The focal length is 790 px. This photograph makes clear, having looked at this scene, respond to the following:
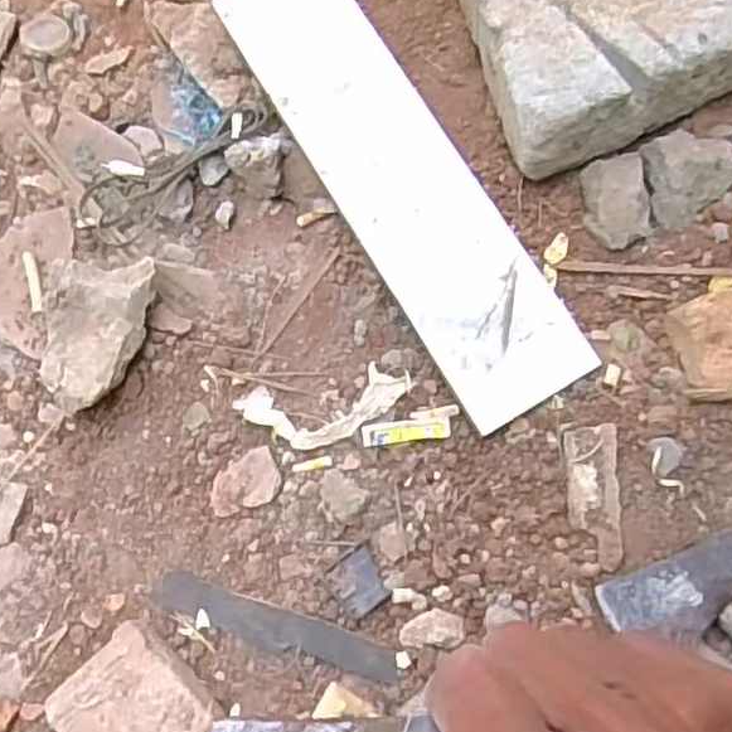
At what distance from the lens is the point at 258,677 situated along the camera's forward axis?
1.650ft

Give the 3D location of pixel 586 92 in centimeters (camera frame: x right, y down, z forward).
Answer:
(14.6, -18.1, 52.5)

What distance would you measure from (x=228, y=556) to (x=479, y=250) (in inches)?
10.76

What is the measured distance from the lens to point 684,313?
525 millimetres

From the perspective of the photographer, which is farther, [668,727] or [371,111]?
[371,111]

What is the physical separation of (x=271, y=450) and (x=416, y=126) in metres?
0.257

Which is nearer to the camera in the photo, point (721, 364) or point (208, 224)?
point (721, 364)

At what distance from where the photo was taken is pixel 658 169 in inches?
22.07

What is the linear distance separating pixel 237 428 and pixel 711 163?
0.383 meters

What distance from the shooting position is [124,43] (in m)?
0.689

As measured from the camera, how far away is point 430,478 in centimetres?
53.0

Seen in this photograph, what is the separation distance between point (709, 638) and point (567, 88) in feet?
1.185

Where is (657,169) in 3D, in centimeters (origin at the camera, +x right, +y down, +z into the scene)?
(20.5, -13.9, 56.2)

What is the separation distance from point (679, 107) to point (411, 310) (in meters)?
0.245

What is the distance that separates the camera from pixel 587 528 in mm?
509

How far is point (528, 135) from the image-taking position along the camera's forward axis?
536mm

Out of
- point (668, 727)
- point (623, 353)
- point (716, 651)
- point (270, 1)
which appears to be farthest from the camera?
point (270, 1)

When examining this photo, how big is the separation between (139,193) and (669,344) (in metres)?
0.414

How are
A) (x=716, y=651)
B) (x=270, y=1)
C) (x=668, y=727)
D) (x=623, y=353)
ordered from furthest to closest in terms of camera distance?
1. (x=270, y=1)
2. (x=623, y=353)
3. (x=716, y=651)
4. (x=668, y=727)

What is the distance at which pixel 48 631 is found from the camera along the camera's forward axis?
0.531m

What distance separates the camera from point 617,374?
54.0 cm

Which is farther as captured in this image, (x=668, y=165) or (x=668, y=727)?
(x=668, y=165)

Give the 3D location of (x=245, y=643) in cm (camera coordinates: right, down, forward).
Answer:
(-7.8, 17.8, 50.8)
